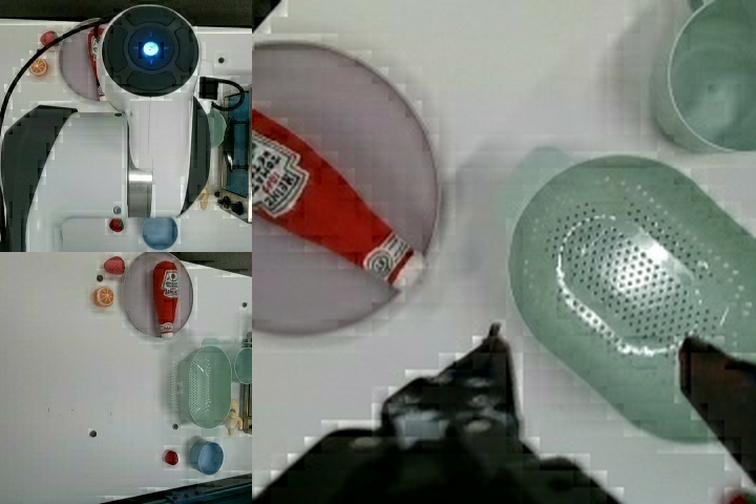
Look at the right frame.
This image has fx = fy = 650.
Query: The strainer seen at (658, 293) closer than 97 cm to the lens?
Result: Yes
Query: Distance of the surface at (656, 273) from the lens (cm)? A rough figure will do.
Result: 57 cm
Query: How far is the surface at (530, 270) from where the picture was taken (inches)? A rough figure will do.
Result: 22 in
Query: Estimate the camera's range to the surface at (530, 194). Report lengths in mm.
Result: 586 mm
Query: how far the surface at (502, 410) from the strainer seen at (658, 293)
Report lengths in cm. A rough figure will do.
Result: 47 cm
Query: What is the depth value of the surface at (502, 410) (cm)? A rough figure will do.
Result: 12 cm
